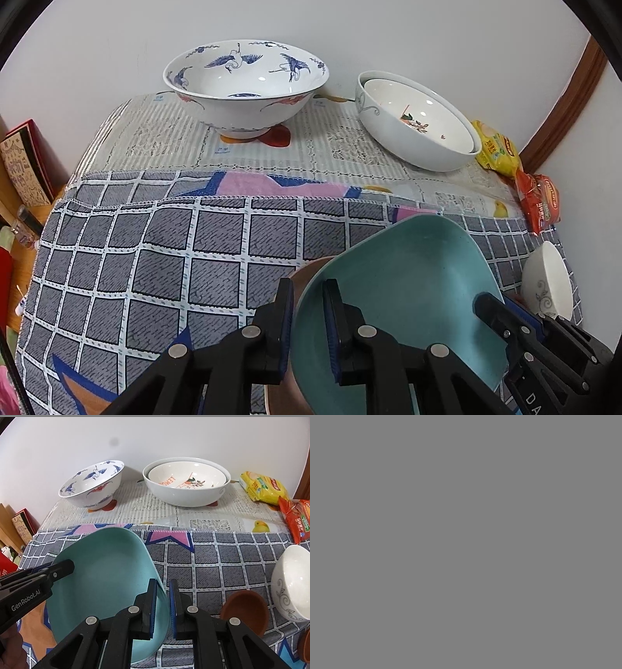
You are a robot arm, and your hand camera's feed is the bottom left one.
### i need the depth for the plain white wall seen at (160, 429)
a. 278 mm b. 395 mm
a

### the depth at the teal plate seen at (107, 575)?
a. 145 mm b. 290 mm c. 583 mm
a

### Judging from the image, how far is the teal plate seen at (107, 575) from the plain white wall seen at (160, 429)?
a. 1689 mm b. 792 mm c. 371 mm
c

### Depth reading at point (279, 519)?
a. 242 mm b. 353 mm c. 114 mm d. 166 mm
a

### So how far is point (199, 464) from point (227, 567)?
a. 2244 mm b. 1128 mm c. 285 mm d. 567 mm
c

